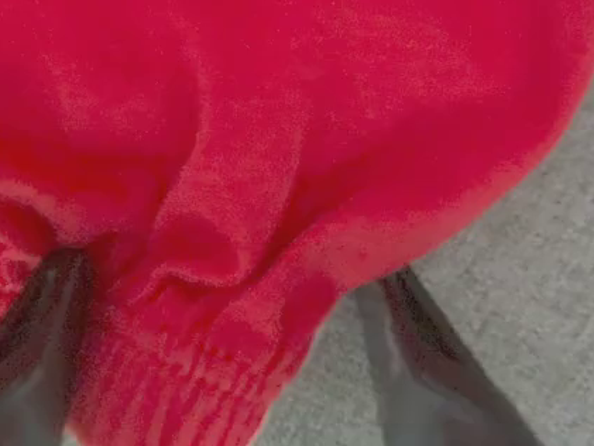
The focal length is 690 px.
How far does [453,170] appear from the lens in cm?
9.5

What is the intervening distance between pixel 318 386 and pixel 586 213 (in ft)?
0.154

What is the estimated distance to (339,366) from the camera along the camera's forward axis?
10.8 centimetres

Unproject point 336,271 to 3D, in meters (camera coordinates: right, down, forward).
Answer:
(0.005, 0.007, 0.096)

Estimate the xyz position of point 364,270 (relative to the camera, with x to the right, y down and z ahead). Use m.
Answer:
(0.009, 0.006, 0.097)

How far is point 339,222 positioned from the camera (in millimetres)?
94

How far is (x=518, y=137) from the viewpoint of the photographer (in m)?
0.096

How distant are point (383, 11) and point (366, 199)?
0.083 ft

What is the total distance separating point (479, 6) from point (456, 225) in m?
0.029

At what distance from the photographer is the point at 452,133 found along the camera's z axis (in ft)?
0.314

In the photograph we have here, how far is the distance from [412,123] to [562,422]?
0.173 feet

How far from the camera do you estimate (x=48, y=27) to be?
0.093 m

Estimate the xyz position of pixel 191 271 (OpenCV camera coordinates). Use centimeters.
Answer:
(-1.4, 0.7, 9.5)

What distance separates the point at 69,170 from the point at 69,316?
22 mm

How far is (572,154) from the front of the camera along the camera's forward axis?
10.0 centimetres

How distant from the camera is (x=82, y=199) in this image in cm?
9.7

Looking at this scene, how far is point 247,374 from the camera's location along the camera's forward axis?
3.85 inches
